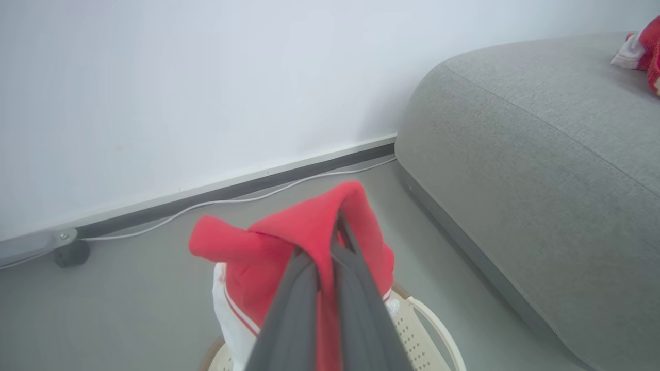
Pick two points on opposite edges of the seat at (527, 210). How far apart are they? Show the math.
True span ≈ 52.4 cm
Edges: (527, 41), (527, 325)
Span in pixels = 325 - 41 = 284 px
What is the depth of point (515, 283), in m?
0.406
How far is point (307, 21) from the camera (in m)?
0.467
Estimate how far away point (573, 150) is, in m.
0.307
